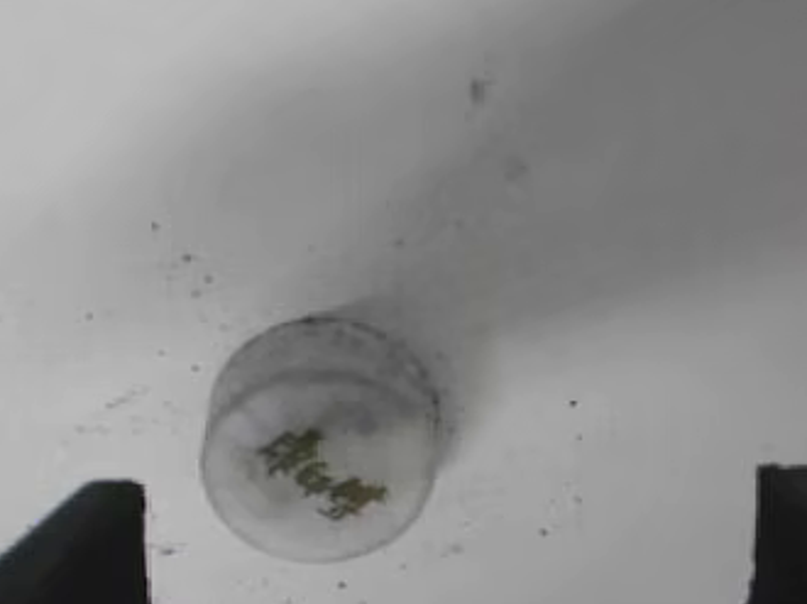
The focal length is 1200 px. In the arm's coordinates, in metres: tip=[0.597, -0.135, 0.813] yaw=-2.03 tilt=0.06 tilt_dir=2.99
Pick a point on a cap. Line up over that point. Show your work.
Cap: pixel (321, 438)
Spot straight below the gripper: (449, 405)
Gap right in the image ≈ -0.016 m
Gap up in the image ≈ 0.000 m
Image right, in the arm's axes = (cos(yaw), sin(yaw)) = (cos(-2.03), sin(-2.03)) = (-0.443, -0.896)
Image up, in the arm's axes = (-sin(yaw), cos(yaw)) = (0.896, -0.443)
Move = gap right · image right + gap up · image up = -0.016 · (-0.443, -0.896) + 0.000 · (0.896, -0.443) = (0.007, 0.014) m
Goal = tip + move = (0.597, -0.135) + (0.007, 0.014) = (0.604, -0.121) m
Length of the move = √(0.007² + 0.014²) = 0.016 m
Lined up already (within 0.02 m)? 0.016 < 0.02, so yes
